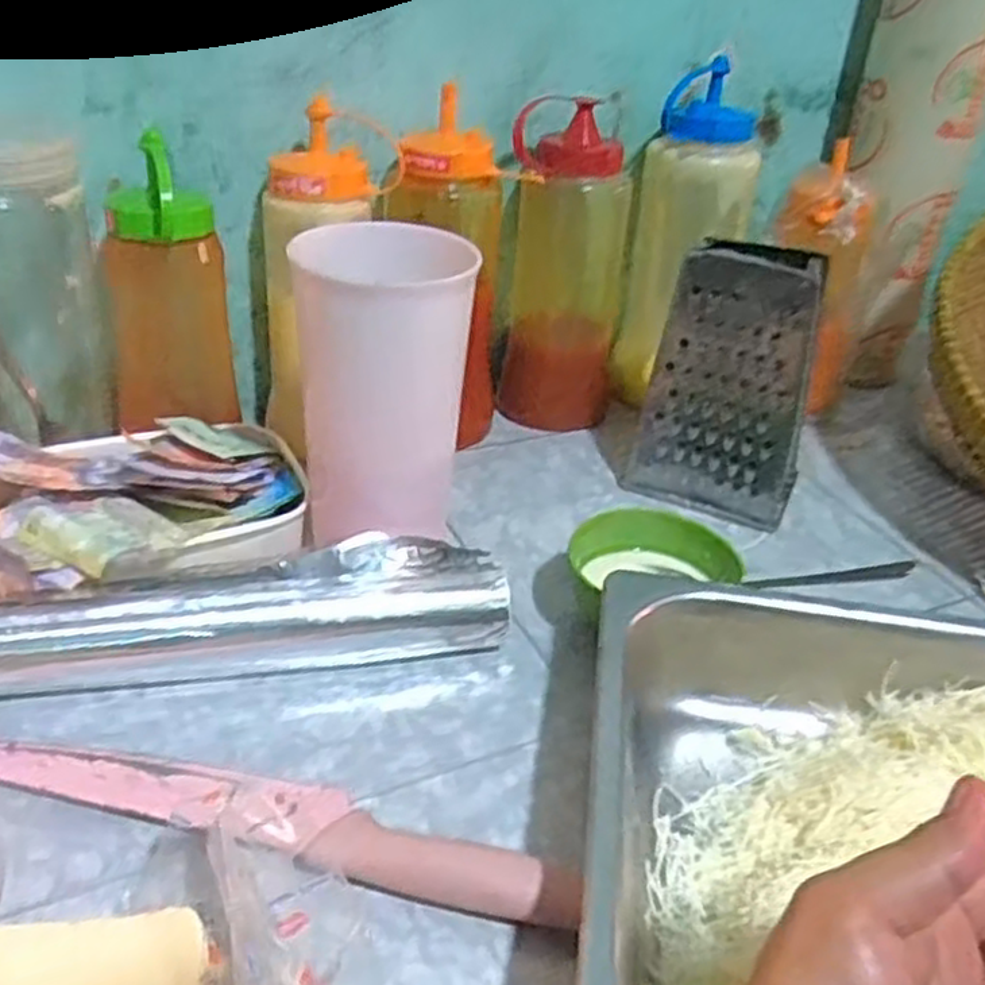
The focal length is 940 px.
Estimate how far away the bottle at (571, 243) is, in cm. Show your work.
Edge pixels: (577, 95), (558, 431)
Real size ≈ 24.5 cm
Size in the image = √((577 − 558)² + (431 − 95)²) = 337 px
Distance = focal length × real size / size in the image = 940 × 24.5 / 337 = 68.3 cm
